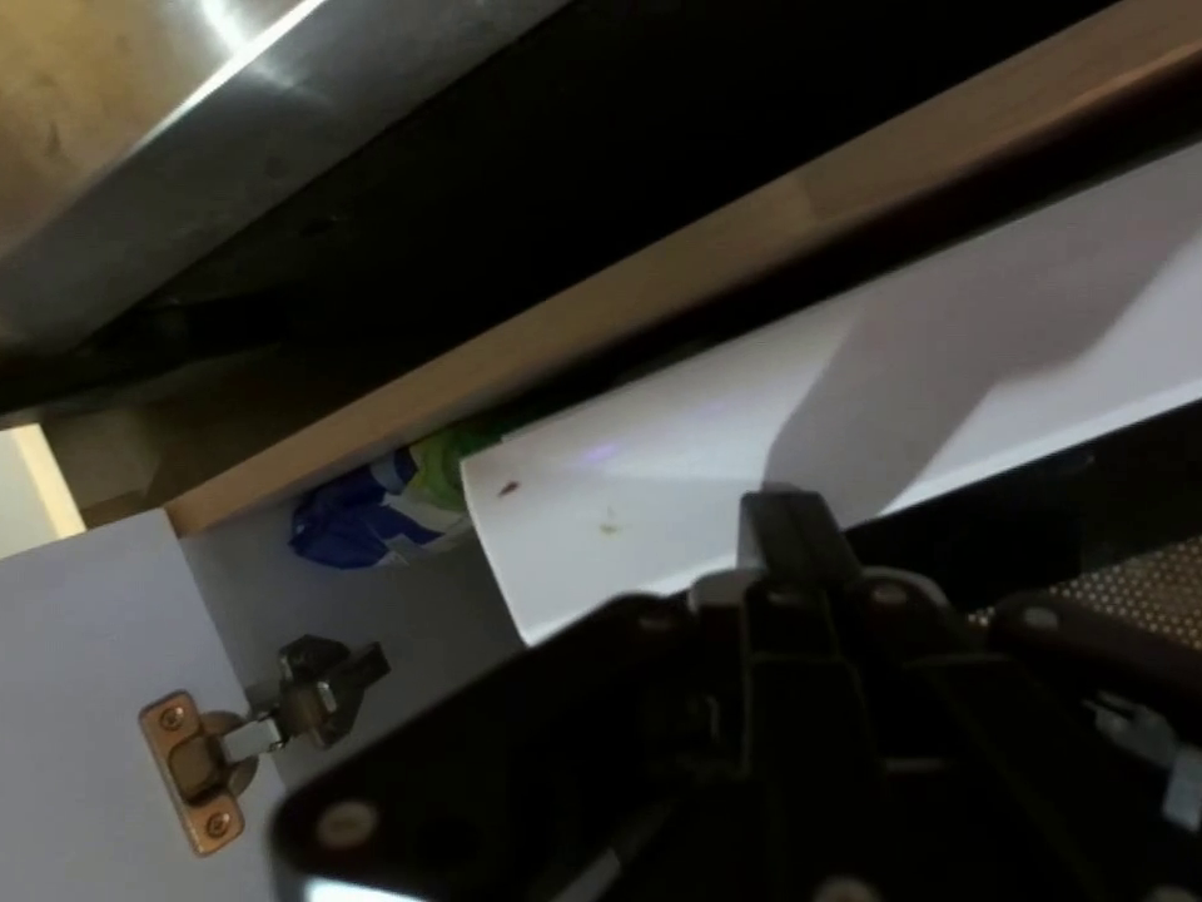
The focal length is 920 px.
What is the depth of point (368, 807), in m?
0.087
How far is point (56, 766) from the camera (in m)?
0.319
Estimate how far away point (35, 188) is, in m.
0.210
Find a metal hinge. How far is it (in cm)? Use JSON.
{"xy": [208, 747], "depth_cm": 36.6}
